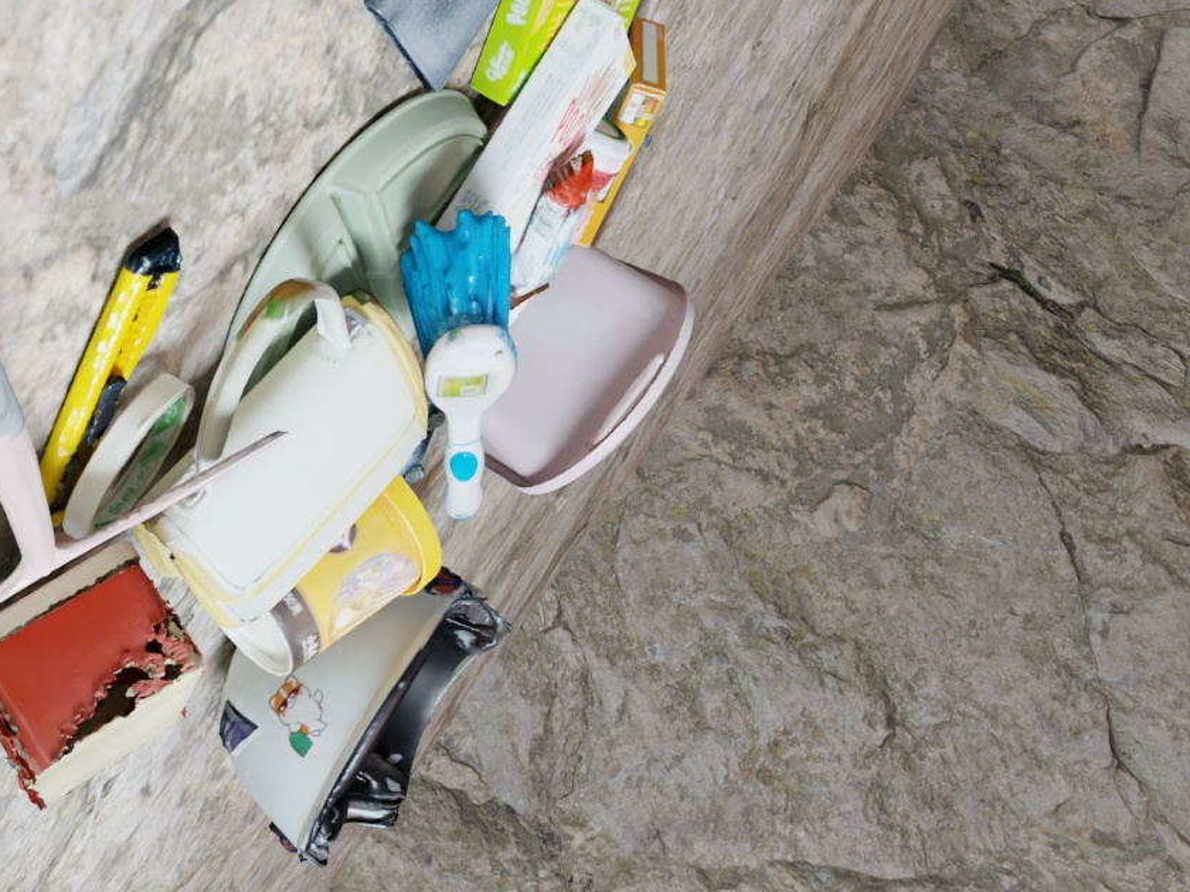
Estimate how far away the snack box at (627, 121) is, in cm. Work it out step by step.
Edge pixels: (649, 19), (591, 246)
Real span parallel to the image plane ≈ 16.3 cm
Apparent span = √((649 − 591)² + (246 − 19)²) = 234 px
Focal length ≈ 1300 px
Distance from the camera = focal length × real span / apparent span = 1300 × 16.3 / 234 = 90.6 cm
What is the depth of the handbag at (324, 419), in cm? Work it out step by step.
Edge pixels: (381, 308), (209, 595)
Real span parallel to the image plane ≈ 16.5 cm
Apparent span = √((381 − 209)² + (595 − 308)²) = 335 px
Distance from the camera = focal length × real span / apparent span = 1300 × 16.5 / 335 = 64.0 cm
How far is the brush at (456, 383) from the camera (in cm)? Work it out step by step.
Edge pixels: (456, 215), (479, 507)
Real span parallel to the image plane ≈ 17.4 cm
Apparent span = √((479 − 456)² + (507 − 215)²) = 293 px
Distance from the camera = focal length × real span / apparent span = 1300 × 17.4 / 293 = 77.2 cm
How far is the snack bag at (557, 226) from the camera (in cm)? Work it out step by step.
Edge pixels: (586, 152), (511, 319)
Real span parallel to the image plane ≈ 11.0 cm
Apparent span = √((586 − 511)² + (319 − 152)²) = 183 px
Distance from the camera = focal length × real span / apparent span = 1300 × 11.0 / 183 = 78.1 cm
